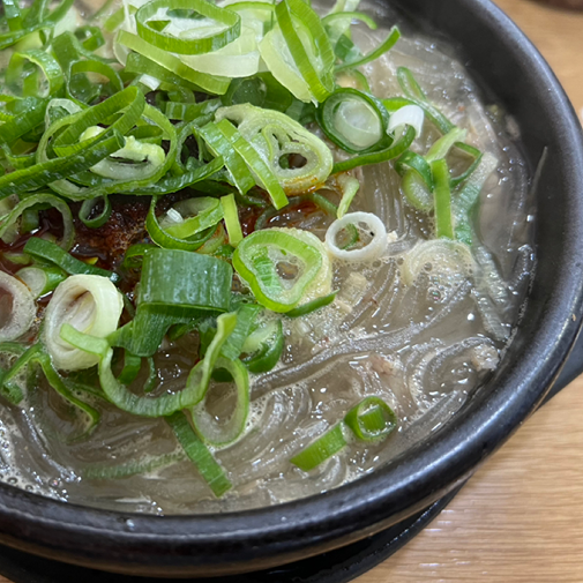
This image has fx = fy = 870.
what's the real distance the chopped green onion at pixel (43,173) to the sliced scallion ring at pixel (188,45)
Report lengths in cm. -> 4.4 centimetres
